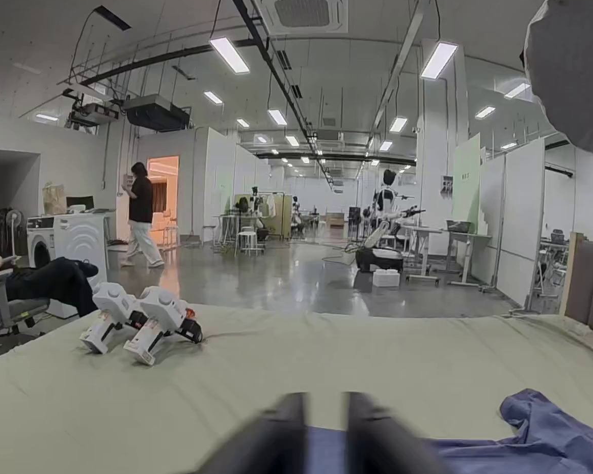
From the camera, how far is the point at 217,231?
7.11 meters

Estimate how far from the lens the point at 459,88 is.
5.23 meters

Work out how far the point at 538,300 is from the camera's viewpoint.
2.80 meters

